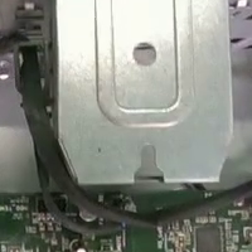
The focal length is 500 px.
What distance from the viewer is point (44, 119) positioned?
0.479ft

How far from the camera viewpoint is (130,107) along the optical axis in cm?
14.1

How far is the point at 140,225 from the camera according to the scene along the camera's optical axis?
201 mm

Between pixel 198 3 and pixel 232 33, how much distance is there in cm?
6.0

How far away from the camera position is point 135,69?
5.57 inches

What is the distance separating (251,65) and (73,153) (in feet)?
0.45

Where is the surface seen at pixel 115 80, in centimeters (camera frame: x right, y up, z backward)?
(-0.3, 1.3, -14.0)

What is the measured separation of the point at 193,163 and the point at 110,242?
0.09 m

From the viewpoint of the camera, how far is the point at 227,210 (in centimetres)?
23.0

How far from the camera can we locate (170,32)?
0.14 m

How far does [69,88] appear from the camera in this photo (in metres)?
0.14

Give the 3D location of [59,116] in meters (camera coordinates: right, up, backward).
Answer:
(-0.018, 0.003, -0.137)

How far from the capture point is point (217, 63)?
14.5 centimetres

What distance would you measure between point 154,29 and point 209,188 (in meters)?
0.12

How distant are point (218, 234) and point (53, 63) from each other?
0.403 feet

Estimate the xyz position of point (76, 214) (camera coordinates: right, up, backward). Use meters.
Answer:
(-0.022, -0.039, -0.218)

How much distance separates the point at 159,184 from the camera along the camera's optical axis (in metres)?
0.22

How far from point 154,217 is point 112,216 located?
0.03 m
